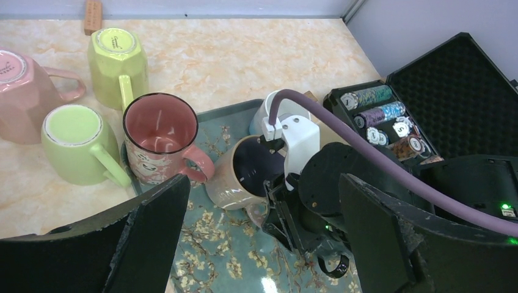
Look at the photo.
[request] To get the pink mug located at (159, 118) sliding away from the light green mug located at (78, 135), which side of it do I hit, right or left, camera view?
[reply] left
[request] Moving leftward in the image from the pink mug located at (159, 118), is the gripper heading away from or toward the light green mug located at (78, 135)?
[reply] toward
